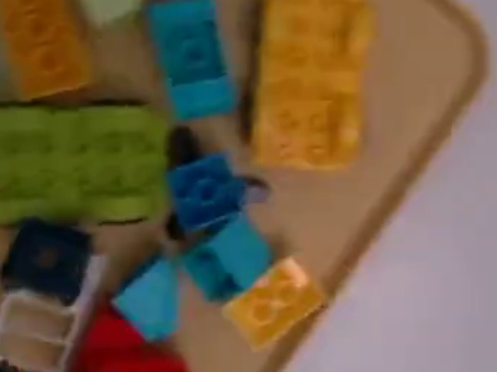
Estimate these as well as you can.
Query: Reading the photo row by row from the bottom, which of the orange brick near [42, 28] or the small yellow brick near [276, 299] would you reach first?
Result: the small yellow brick
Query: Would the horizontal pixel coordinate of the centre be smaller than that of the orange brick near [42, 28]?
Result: no
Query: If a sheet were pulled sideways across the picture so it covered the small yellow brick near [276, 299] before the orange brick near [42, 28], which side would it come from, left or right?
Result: right
